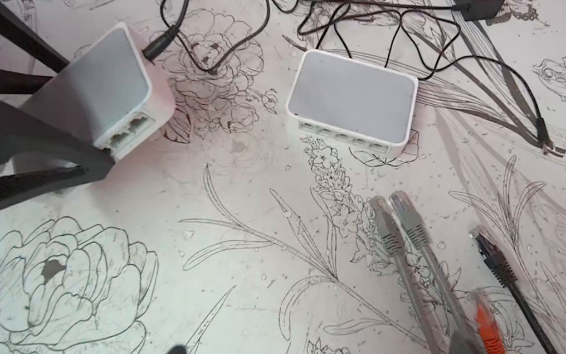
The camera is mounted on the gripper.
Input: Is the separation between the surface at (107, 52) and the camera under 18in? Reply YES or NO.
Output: YES
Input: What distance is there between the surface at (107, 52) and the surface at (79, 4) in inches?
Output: 7.3
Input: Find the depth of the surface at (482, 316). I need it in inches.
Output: 9.9
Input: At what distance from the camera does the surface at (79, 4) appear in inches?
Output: 15.0
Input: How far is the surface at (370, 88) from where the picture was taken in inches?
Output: 12.2
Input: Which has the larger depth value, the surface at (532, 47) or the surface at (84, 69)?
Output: surface at (532, 47)
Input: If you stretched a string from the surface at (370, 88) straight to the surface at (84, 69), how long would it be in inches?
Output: 8.2
